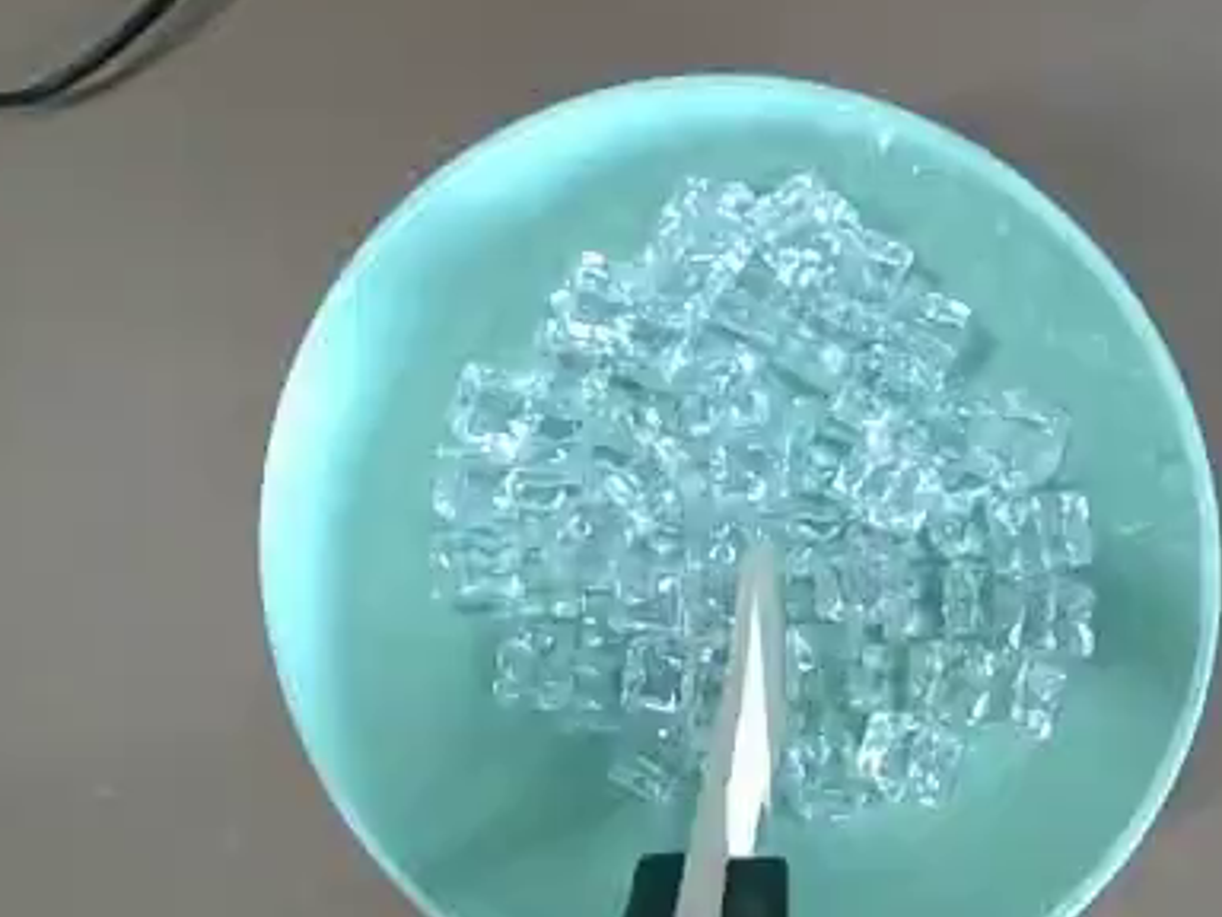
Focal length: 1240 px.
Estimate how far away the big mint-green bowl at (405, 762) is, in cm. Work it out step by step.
Physical span ≈ 19.7 cm
Edge pixels: (261, 502), (1219, 575)
Span in the image = √((1219 - 261)² + (575 - 502)²) = 961 px
Depth = focal length × physical span / span in the image = 1240 × 19.7 / 961 = 25.4 cm
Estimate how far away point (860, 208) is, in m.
0.280
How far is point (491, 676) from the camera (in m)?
0.309
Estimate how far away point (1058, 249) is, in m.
0.236
